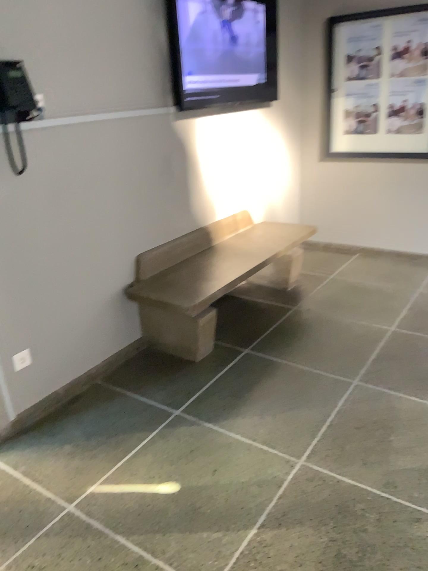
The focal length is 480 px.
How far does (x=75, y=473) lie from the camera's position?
81.9 inches

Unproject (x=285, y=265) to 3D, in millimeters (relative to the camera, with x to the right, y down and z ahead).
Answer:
(556, -145, 3764)

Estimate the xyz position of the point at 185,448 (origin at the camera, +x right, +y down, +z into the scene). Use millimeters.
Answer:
(-137, 752, 2182)

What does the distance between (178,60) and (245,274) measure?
4.41 ft

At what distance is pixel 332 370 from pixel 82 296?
146cm

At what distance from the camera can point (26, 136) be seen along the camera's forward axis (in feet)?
7.16

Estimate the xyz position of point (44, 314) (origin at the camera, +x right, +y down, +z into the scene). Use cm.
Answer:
(-87, 16, 244)

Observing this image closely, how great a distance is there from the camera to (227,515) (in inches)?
71.7

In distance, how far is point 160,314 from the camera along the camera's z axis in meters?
2.81

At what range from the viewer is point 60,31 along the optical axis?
224 cm

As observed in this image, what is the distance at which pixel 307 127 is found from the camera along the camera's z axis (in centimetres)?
432

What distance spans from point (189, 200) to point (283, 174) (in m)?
1.41

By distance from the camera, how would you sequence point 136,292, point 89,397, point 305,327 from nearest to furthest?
point 89,397 → point 136,292 → point 305,327

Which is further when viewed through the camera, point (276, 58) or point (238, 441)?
point (276, 58)

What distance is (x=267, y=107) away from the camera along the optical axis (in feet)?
13.0

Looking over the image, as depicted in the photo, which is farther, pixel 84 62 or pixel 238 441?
pixel 84 62

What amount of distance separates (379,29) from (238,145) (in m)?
1.45

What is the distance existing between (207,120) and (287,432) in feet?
7.04

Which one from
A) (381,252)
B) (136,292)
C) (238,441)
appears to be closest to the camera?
(238,441)

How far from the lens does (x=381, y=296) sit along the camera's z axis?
3559 millimetres

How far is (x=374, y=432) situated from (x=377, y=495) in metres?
0.37

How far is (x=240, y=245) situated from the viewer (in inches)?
136

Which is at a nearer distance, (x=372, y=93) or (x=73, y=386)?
(x=73, y=386)
